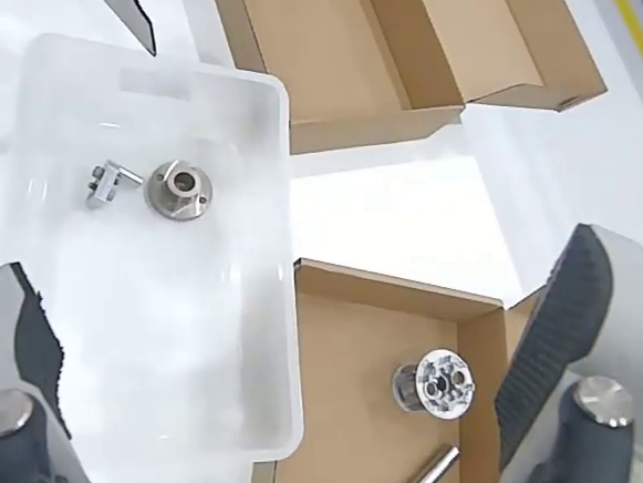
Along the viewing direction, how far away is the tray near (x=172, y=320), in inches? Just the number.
17.3

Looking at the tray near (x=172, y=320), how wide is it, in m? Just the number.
0.219

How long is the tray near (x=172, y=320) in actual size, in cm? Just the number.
31.1

